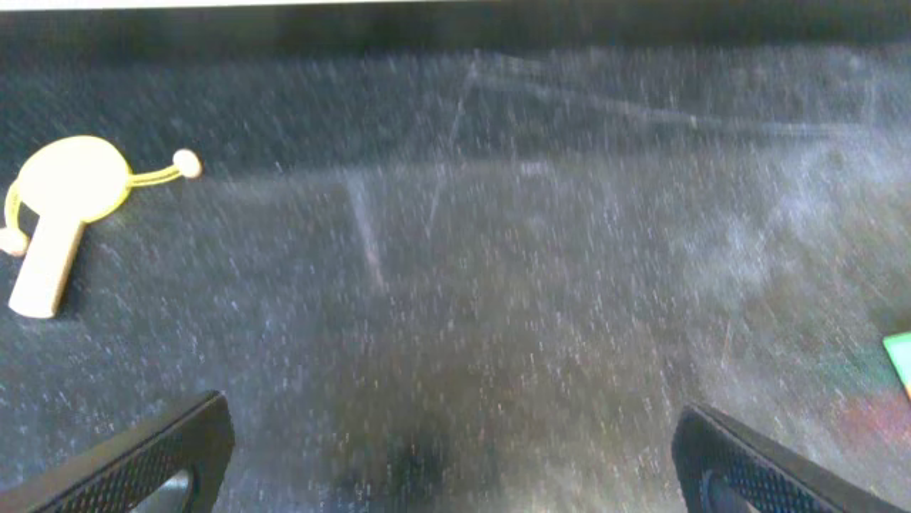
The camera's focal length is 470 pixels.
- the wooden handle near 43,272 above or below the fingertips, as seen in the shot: above
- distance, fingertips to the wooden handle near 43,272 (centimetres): 24.0
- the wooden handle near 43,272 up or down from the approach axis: down
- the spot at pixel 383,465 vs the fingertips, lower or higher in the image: lower
